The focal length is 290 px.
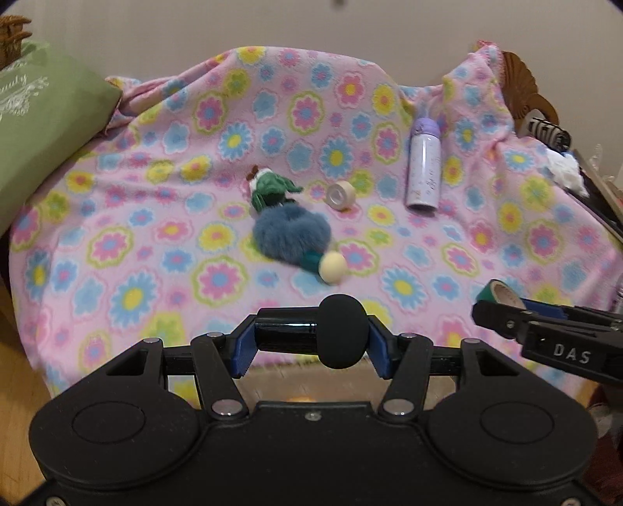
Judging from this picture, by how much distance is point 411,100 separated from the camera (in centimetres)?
51.8

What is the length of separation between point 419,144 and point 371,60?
0.651 ft

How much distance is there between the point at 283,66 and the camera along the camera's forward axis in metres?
0.445

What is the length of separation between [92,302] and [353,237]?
0.377 metres

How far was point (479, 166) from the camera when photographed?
0.488 metres

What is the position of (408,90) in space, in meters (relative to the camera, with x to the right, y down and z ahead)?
(0.196, -0.341, 0.515)

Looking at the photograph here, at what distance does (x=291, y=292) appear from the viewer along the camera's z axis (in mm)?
331

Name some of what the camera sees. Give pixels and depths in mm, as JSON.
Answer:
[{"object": "lilac cap", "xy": [426, 127], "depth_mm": 513}, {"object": "teal stem", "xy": [311, 261], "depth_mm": 360}, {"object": "fluffy blue-grey fur pompom", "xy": [289, 233], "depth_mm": 359}]

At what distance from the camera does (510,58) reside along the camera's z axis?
472mm

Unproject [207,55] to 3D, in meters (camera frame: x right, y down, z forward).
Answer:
(-0.209, -0.387, 0.444)

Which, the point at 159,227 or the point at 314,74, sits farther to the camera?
the point at 314,74

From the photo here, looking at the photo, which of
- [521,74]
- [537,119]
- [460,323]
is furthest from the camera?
[521,74]

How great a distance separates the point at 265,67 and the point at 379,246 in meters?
0.374

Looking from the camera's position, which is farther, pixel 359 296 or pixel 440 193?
pixel 440 193

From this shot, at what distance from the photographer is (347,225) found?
1.544ft

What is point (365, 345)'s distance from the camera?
12.6 cm

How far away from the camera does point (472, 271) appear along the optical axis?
409 millimetres

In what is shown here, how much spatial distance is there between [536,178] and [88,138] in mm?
791
